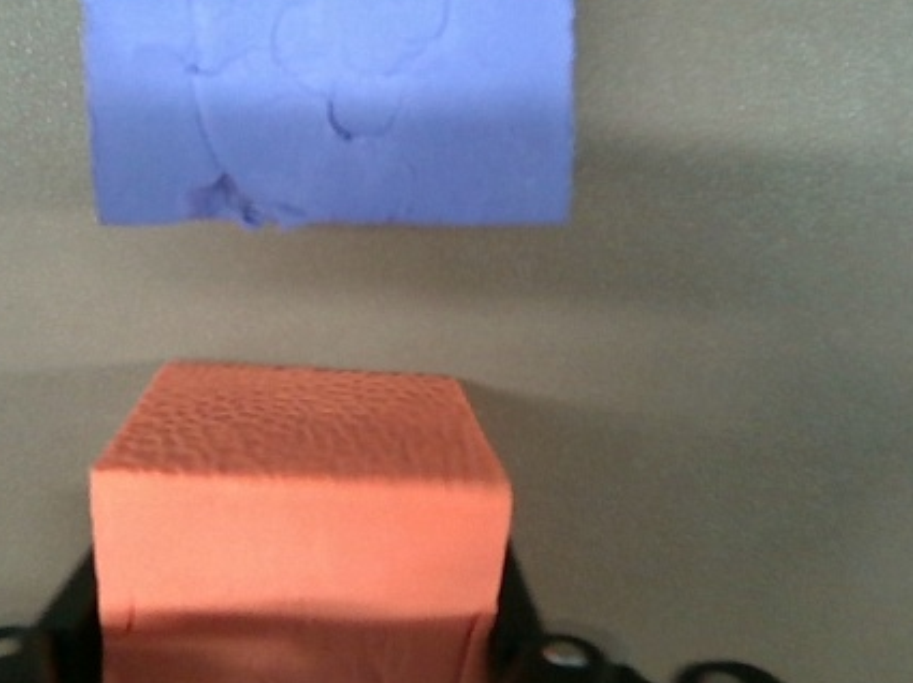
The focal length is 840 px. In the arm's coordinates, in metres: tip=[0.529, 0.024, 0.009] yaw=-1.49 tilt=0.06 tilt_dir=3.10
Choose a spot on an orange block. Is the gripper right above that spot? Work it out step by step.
Orange block: pixel (299, 525)
Spot straight below the gripper: (304, 600)
Gap right in the image ~ 0.004 m
Gap up in the image ~ 0.036 m
Image right, in the arm's axes = (cos(yaw), sin(yaw)) = (cos(-1.49), sin(-1.49)) = (0.081, -0.997)
Image up, in the arm's axes = (-sin(yaw), cos(yaw)) = (0.997, 0.081)
Move = gap right * image right + gap up * image up = 0.004 * (0.081, -0.997) + 0.036 * (0.997, 0.081) = (0.036, -0.001) m
New position = tip + move = (0.529, 0.024) + (0.036, -0.001) = (0.565, 0.023) m
Distance to move = sqrt(0.036**2 + (-0.001)**2) = 0.036 m
Lined up (within 0.02 m)? 0.036 >= 0.02, so no
